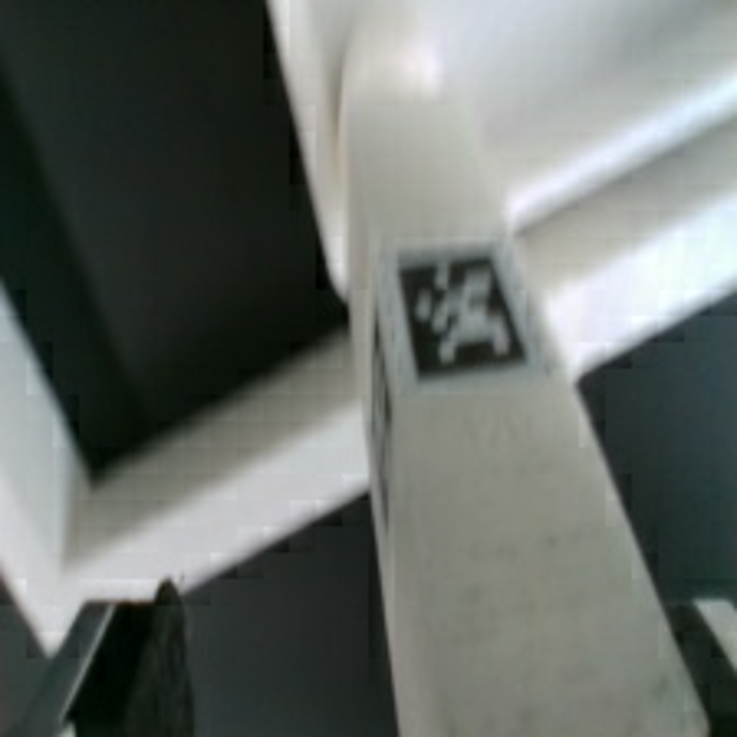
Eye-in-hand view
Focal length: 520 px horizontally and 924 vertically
Q: distance between the spot at <278, 77> and the spot at <110, 41>?
a: 56 mm
b: 107 mm
c: 205 mm
d: 29 mm
-> a: 56 mm
Q: distance between the spot at <692, 238> and the spot at <679, 462>?
a: 51 mm
b: 85 mm
c: 236 mm
d: 142 mm
-> b: 85 mm
Q: distance between the spot at <258, 607> and the spot at <699, 531>?
a: 45 mm
b: 96 mm
c: 208 mm
d: 449 mm
-> c: 208 mm
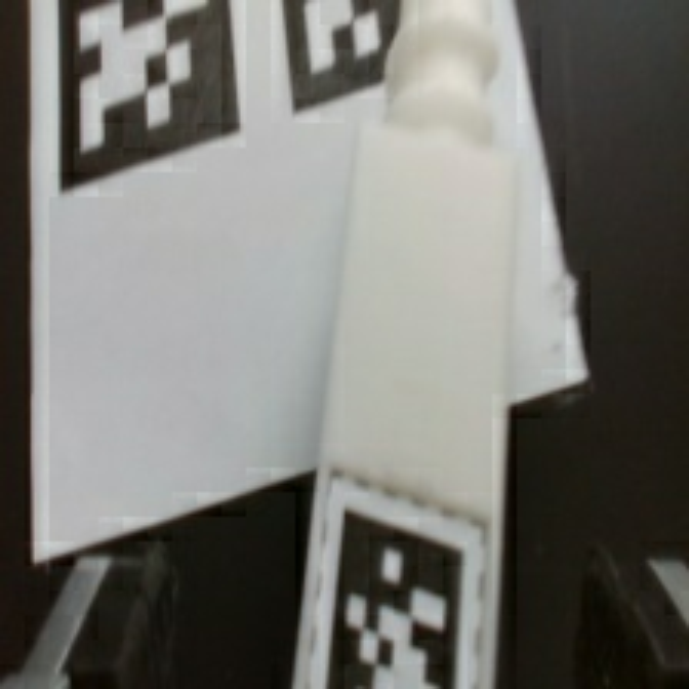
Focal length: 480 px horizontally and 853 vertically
Q: distance between the spot at <321, 472> and the spot at <121, 582>?
a: 32 mm
b: 101 mm
c: 57 mm
-> a: 32 mm
Q: distance between the spot at <121, 183> and the spot at <438, 133>?
a: 143 mm
b: 83 mm
-> b: 83 mm
Q: distance between the spot at <275, 219> and the spot at <130, 241>?
a: 128 mm
b: 69 mm
c: 37 mm
-> c: 37 mm
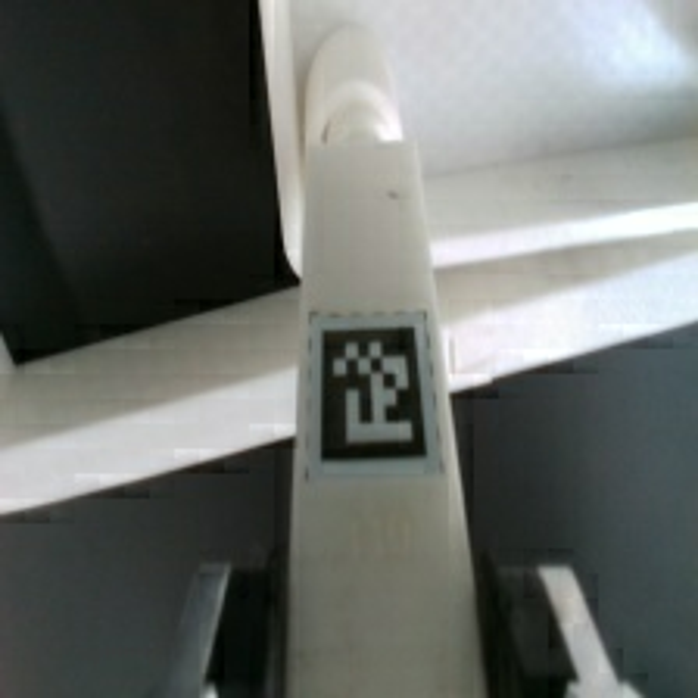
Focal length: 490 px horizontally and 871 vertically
Q: distance between the spot at <98, 493> and the spot at <599, 76>?
a: 249 mm
b: 145 mm
c: 738 mm
d: 429 mm
-> a: 249 mm
Q: distance between the spot at <70, 406> and the spot at <141, 397>?
a: 31 mm
b: 16 mm
-> a: 31 mm
Q: distance between the spot at <606, 182> and the spot at <387, 29>?
a: 148 mm
b: 388 mm
c: 92 mm
d: 240 mm
-> c: 92 mm
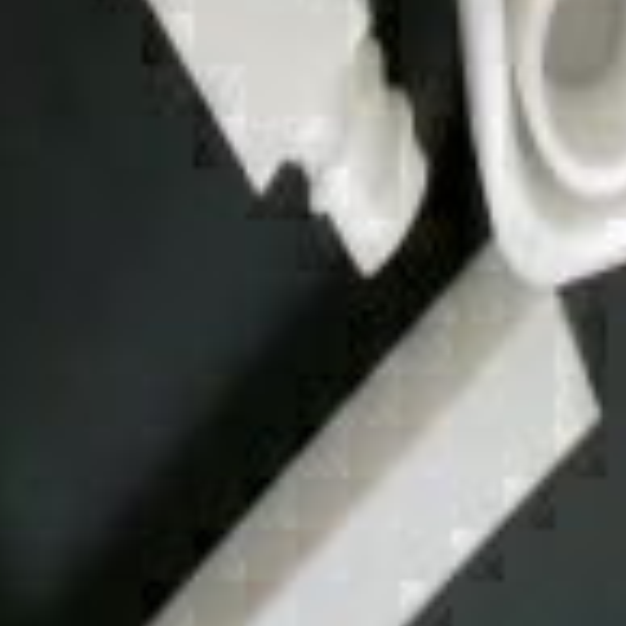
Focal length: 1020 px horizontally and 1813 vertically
Q: distance between the spot at <442, 332> and the spot at <577, 558>?
a: 112 mm
b: 57 mm
c: 29 mm
d: 15 mm
-> b: 57 mm
Q: distance between the spot at <151, 35> and the spot at <358, 338>?
a: 63 mm
b: 94 mm
-> a: 63 mm
Q: distance between the spot at <422, 145> and the spot at <500, 403>?
a: 27 mm
b: 40 mm
c: 19 mm
d: 58 mm
-> b: 40 mm
